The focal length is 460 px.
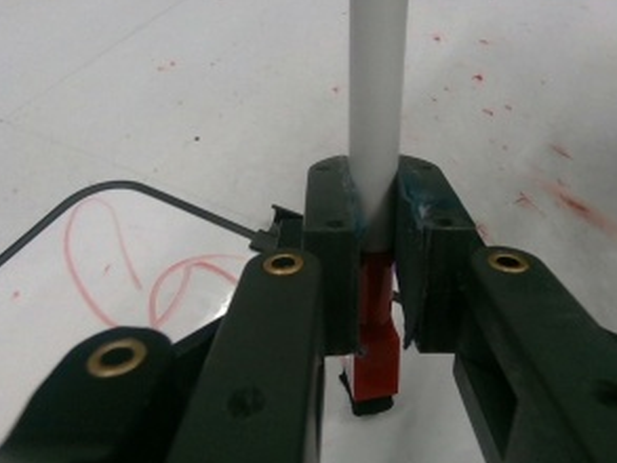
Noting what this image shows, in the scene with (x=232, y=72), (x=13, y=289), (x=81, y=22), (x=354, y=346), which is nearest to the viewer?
(x=354, y=346)

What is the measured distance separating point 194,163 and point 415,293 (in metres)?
0.126

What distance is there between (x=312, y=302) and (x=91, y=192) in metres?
0.131

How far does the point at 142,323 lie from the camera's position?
135 mm

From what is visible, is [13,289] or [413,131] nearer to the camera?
[13,289]

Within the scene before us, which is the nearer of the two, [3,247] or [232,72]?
[3,247]

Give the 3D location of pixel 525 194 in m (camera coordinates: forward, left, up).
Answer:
(0.172, -0.085, 0.014)

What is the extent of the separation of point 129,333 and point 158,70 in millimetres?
183

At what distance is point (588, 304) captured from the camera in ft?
0.469

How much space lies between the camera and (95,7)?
0.255 m

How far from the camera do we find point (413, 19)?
25.4 centimetres

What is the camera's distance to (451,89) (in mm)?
214

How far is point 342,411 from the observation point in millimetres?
119

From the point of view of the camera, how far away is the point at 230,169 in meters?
0.179

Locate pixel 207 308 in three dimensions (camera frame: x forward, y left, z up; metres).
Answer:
(0.138, 0.029, -0.023)

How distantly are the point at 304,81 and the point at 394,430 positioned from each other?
0.525 ft

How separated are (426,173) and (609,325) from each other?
9.5 centimetres

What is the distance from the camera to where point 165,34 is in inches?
9.41

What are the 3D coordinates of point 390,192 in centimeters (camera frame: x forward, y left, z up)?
(9.0, -1.7, 0.8)

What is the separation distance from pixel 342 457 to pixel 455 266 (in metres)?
0.065

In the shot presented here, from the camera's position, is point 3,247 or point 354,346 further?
point 3,247

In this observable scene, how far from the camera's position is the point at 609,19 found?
0.262 metres

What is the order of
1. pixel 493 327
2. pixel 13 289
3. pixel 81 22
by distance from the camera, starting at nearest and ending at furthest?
1. pixel 493 327
2. pixel 13 289
3. pixel 81 22
